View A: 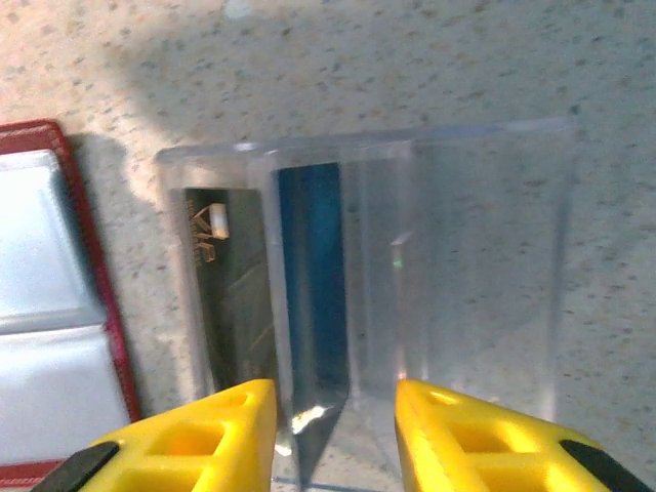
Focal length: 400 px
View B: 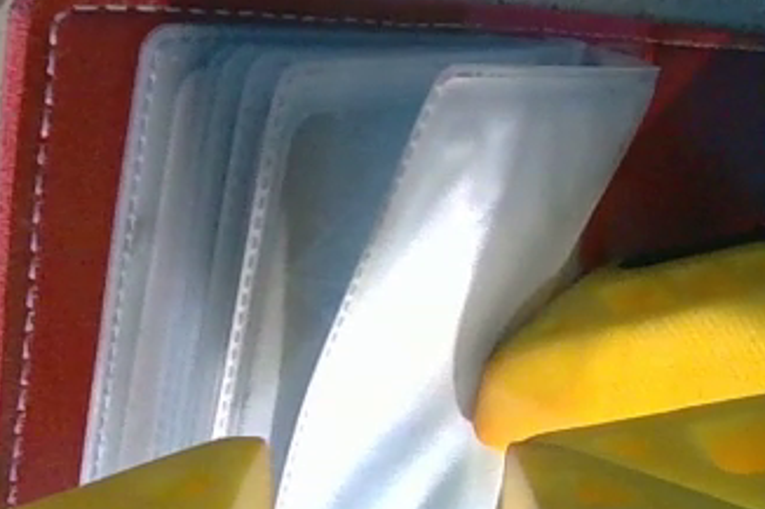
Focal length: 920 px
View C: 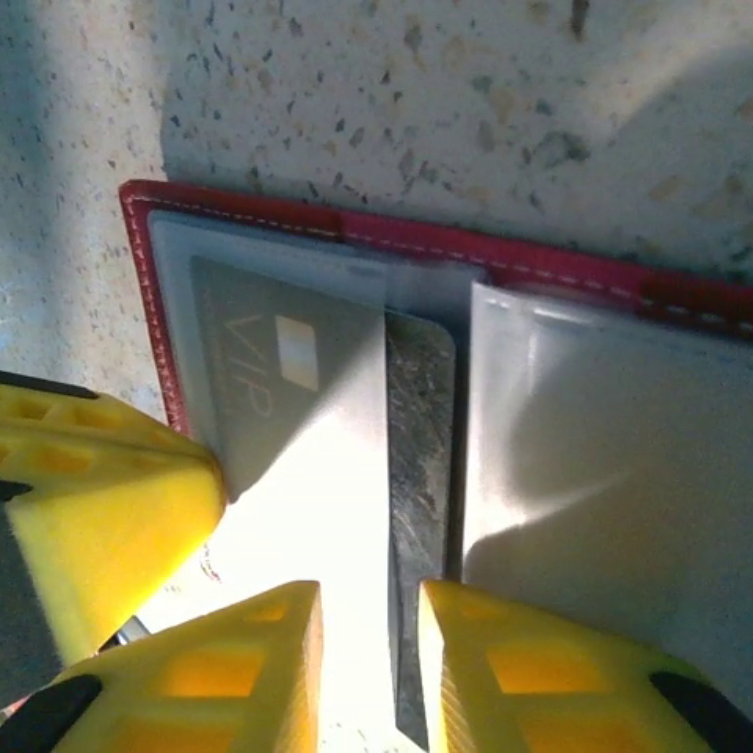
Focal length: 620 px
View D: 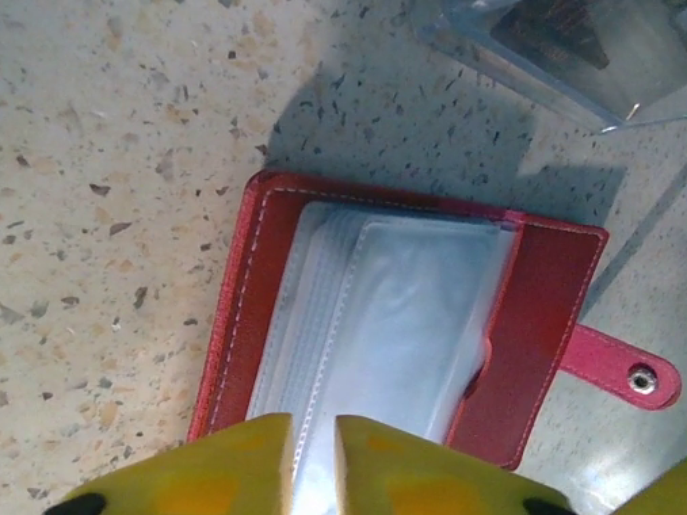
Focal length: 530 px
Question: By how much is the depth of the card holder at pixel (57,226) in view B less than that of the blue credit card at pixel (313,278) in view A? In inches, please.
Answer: 1.7 inches

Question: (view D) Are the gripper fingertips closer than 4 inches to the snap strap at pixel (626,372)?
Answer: nope

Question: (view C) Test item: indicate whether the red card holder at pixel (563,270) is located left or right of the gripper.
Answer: right

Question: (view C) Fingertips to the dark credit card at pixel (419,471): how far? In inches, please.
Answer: approximately 0.9 inches

